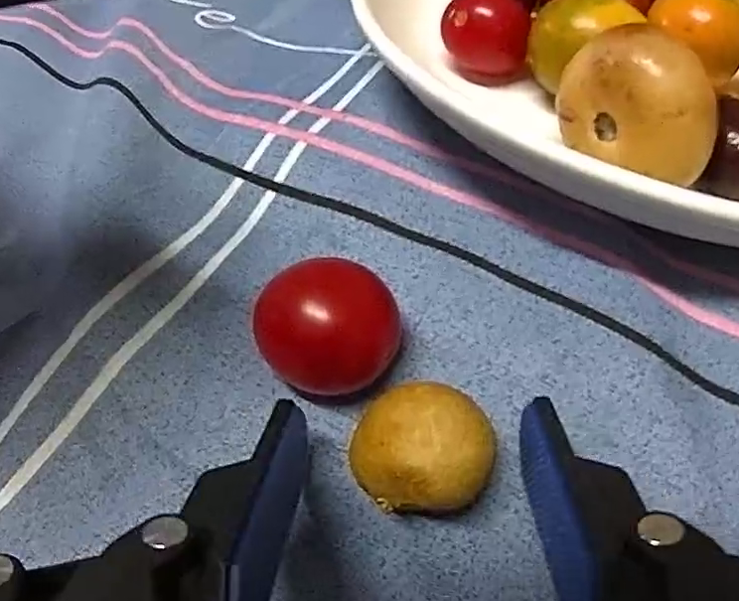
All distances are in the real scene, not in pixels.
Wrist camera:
The estimated distance from pixel (514, 564) to pixel (384, 489) is 1.2 in.
The estimated distance from pixel (352, 501) to pixel (680, 360) is 3.3 in.
The estimated distance from pixel (237, 205) to pixel (604, 349) is 4.5 in.
The range from the camera to pixel (352, 501) is 4.9 in.
Pixel (514, 564) sits 4.5 in from the camera.
From the lens, pixel (237, 205) is about 7.2 in away.
Between pixel (384, 489) and pixel (21, 385), the one that lies farther from the camera is pixel (21, 385).
In camera coordinates, pixel (604, 349) has a depth of 5.4 in.
